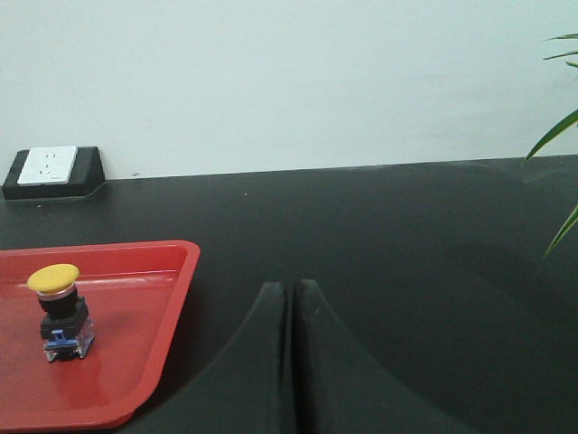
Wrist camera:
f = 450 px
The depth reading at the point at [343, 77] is 0.824 metres.
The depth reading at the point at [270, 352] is 0.082 metres.
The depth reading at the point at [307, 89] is 0.831 metres.
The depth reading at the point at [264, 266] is 0.526 metres.
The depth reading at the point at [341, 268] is 0.515 metres.
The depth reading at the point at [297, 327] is 0.101 metres.
